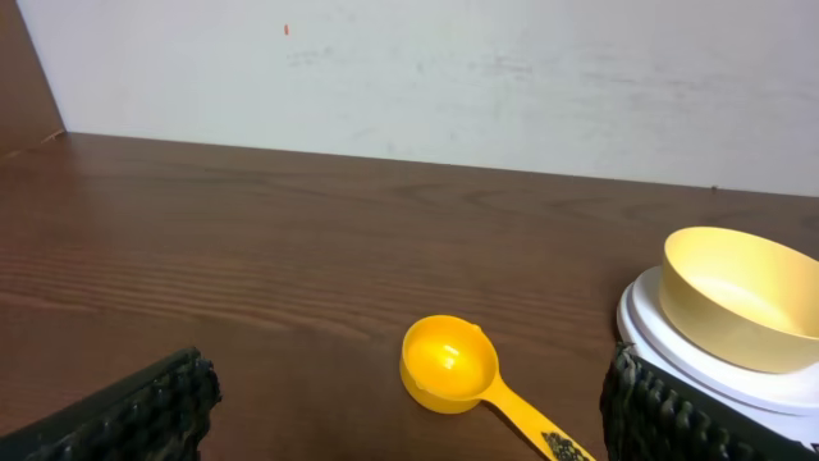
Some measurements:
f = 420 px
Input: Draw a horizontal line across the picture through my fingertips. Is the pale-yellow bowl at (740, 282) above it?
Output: Yes.
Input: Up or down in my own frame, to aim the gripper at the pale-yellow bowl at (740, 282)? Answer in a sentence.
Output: In the gripper frame, pointing straight at the pale-yellow bowl at (740, 282) requires the gripper to move down.
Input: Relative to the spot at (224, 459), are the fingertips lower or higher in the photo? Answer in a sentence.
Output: The fingertips are higher in the photo.
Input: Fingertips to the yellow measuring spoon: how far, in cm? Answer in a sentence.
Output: Right now, the yellow measuring spoon is 20.5 centimetres from the gripper tips.
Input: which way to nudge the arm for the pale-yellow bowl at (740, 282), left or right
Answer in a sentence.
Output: In this image, the pale-yellow bowl sits on the gripper's right.
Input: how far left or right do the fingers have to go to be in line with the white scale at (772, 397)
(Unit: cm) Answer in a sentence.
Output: The lateral move that lines the hand up with the white scale is 22.6 centimetres right.
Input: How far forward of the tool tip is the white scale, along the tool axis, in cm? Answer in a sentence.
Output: The forward offset of the white scale from the gripper's fingertips along the gripper's pointing direction is 11.6 centimetres.
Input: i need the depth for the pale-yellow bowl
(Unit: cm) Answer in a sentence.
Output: The pale-yellow bowl has a depth from the camera of 32.1 centimetres.
